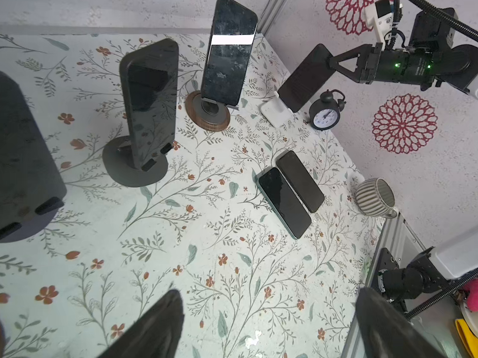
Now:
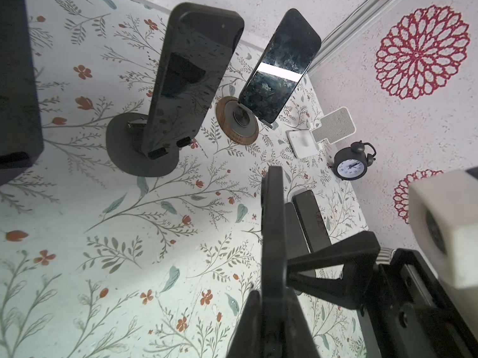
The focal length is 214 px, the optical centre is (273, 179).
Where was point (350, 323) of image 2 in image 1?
[350, 248]
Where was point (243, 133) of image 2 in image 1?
[215, 121]
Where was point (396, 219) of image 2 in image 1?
[379, 150]
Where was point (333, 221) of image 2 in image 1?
[319, 171]
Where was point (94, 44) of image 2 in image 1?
[64, 90]
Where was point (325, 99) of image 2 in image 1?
[289, 57]
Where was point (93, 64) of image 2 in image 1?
[71, 108]
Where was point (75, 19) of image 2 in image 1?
[41, 74]
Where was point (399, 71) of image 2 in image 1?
[350, 7]
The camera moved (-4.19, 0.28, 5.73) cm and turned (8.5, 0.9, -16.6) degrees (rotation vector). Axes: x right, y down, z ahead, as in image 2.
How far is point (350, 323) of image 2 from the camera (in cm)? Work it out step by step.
Same point in image 1: (350, 248)
Lens distortion: small, but non-square pixels can throw off triangulation
Depth ≈ 45.0 cm
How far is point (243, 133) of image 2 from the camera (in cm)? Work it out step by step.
Same point in image 1: (215, 121)
Lens distortion: small
Without the rotation = (215, 121) rotated by (-8.5, -0.9, 16.6) degrees = (227, 139)
Parallax in x = 227 − 243 = -16 px
Pixels from centre = 227 − 273 = -46 px
Depth = (focal length × move right − pixels from centre × move ahead) ÷ parallax = (214 × (-4.19) − (-46) × 5.73) ÷ (-16) = (-896.66 − (-263.58)) ÷ (-16) = -633.08 ÷ (-16) = 39.6 cm
